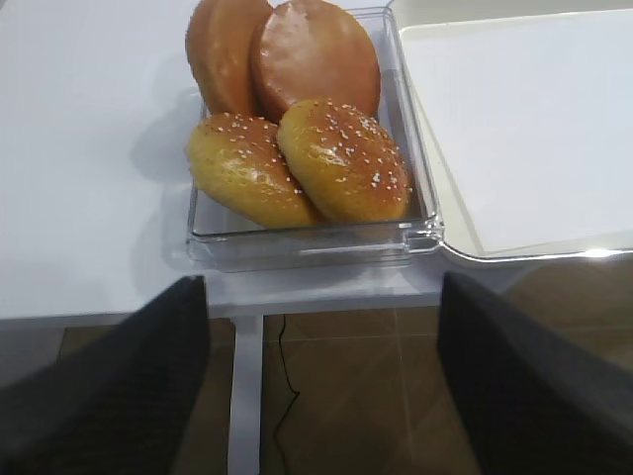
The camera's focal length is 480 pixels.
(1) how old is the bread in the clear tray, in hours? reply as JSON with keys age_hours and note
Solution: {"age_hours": null, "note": "can't tell the bread's age from a photo"}
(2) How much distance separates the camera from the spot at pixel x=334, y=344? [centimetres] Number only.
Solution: 111.1
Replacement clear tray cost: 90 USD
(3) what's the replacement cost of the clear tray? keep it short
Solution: 90 USD
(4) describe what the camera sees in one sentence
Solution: Four bread or bun pieces, two of them seeded on top, sit in a clear tray on a white surface beside an off-white tray, with blurry dark gripper fingers at the bottom.
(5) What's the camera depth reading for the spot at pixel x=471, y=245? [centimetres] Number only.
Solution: 28.9
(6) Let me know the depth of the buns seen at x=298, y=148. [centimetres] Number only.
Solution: 24.7
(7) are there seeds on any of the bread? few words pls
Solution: Yes, on two pieces.
